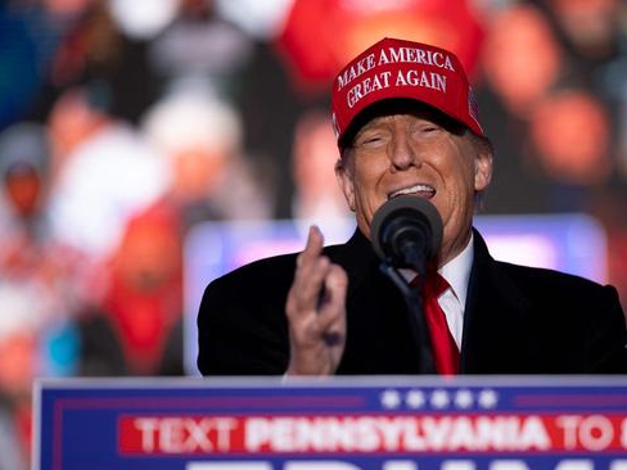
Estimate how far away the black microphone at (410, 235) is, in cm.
507.6
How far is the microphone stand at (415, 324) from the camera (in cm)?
500.6
